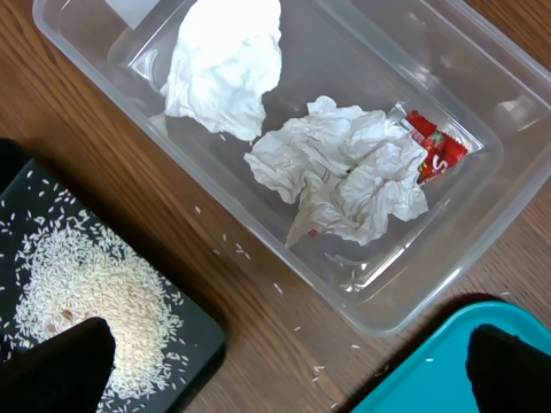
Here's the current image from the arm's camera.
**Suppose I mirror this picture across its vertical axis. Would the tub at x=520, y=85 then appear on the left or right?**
left

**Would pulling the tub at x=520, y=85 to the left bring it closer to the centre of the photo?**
yes

